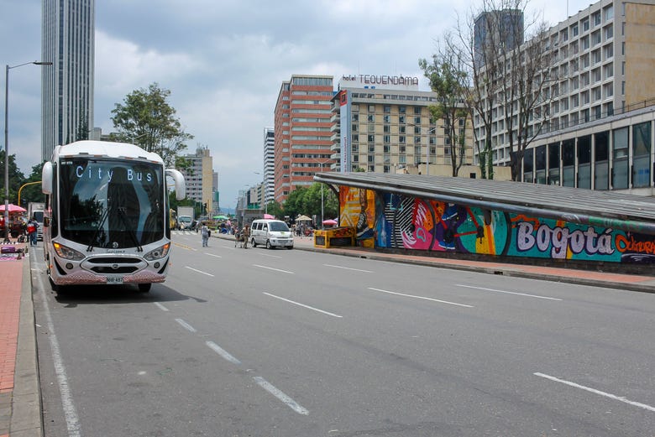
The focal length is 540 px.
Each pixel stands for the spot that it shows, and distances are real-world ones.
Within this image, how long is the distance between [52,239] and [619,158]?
4777 centimetres

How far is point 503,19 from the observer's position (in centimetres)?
3700

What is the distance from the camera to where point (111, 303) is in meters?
11.4

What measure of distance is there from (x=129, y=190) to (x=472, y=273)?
41.5ft

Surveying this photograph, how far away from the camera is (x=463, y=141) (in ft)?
147

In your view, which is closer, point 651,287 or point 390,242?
point 651,287

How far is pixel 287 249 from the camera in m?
36.5

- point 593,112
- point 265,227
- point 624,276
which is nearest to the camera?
point 624,276

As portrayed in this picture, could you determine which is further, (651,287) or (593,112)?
(593,112)

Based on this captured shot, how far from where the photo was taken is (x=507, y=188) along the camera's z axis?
2706 centimetres

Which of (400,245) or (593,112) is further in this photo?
(593,112)

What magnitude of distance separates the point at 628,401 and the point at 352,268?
16.2 metres

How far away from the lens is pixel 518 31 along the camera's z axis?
36.8 m

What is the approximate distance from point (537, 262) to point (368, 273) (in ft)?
22.7

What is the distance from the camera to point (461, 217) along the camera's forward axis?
81.8 feet

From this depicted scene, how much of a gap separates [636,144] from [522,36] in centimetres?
1582

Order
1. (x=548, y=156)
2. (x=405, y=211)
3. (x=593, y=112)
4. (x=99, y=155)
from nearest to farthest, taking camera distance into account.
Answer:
(x=99, y=155)
(x=405, y=211)
(x=548, y=156)
(x=593, y=112)

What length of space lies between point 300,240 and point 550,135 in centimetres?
2863

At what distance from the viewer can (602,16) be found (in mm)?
72125

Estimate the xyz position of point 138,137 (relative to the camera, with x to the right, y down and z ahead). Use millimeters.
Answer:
(-15710, -6788, 45156)

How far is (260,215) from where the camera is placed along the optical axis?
65062 millimetres

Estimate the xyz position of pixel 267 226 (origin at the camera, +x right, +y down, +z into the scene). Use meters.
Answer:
(-4.08, 0.57, 36.78)

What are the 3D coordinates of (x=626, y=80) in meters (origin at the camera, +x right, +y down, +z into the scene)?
(38.36, -17.80, 69.62)
